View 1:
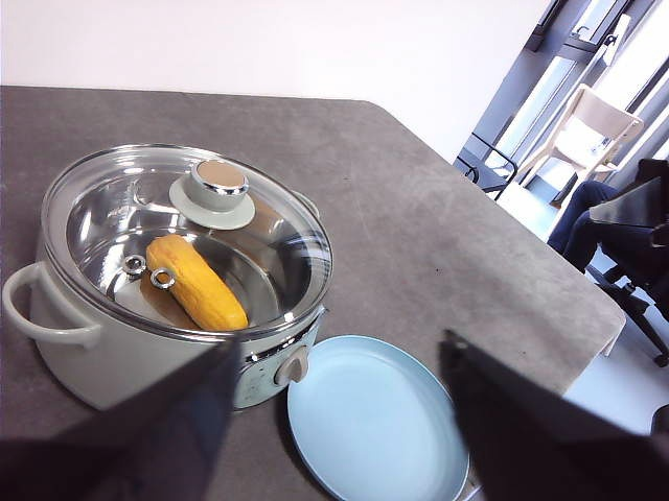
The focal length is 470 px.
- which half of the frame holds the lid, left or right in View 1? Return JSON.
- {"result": "left"}
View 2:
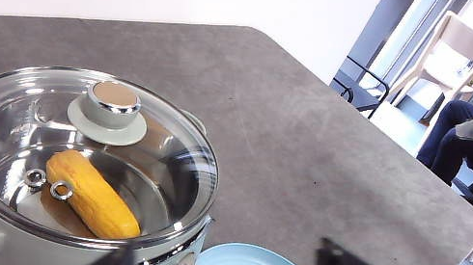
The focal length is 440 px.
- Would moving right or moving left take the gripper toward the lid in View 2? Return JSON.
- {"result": "left"}
